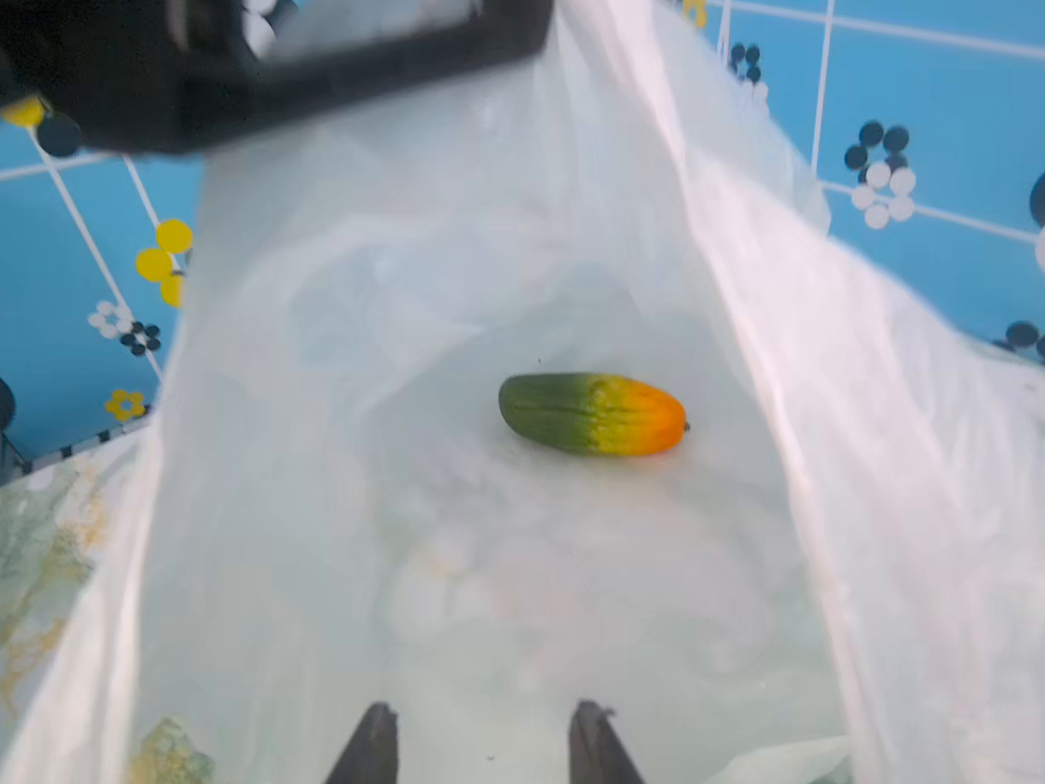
(1) Let me know the depth of the oblong orange-and-green fruit at (582, 413).
[A] 382 millimeters
[B] 190 millimeters
[C] 767 millimeters
[D] 95 millimeters
Solution: A
(2) how long is the oblong orange-and-green fruit at (582, 413)
[A] 123 millimeters
[B] 79 millimeters
Solution: A
